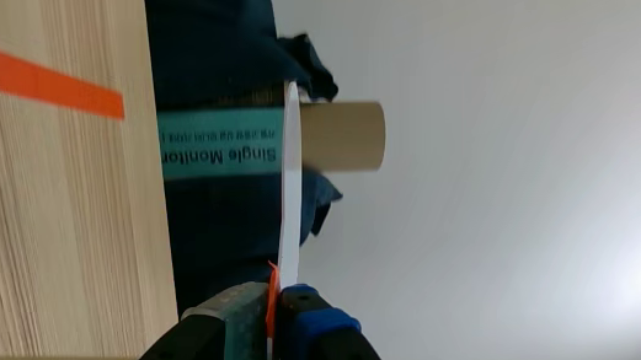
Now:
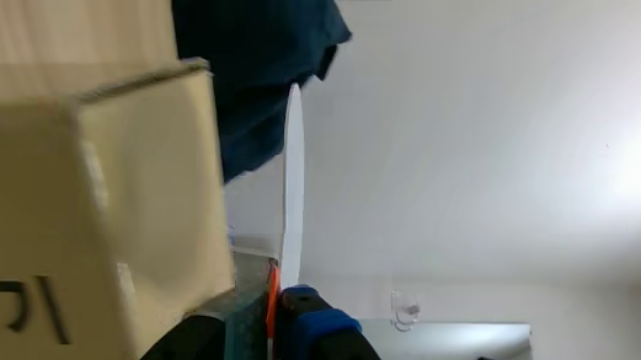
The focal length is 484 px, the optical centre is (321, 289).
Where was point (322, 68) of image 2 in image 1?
[316, 224]
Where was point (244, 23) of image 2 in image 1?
[236, 205]
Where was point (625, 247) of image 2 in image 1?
[635, 355]
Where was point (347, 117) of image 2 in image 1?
[347, 242]
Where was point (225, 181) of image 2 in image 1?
hidden
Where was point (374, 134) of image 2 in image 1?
[374, 257]
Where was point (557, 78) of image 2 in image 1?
[546, 205]
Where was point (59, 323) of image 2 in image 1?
out of view
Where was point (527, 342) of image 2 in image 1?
out of view
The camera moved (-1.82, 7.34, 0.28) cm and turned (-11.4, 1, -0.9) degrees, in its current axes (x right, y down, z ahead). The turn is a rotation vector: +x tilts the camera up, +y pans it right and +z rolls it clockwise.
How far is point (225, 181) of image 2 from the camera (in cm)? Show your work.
In image 1: hidden, so can't triangulate
Estimated depth ≈ 61.3 cm
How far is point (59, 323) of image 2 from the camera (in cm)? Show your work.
In image 1: out of view, so can't triangulate
Estimated depth ≈ 12.2 cm
